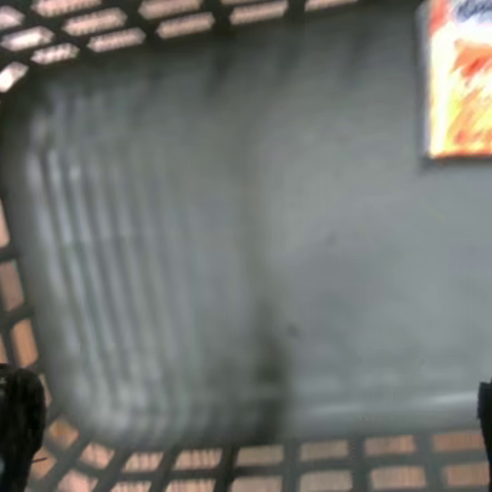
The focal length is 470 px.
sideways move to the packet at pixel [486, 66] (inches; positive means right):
+4.0
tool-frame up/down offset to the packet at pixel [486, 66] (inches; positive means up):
+1.9
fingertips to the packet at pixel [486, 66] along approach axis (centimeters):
15.2
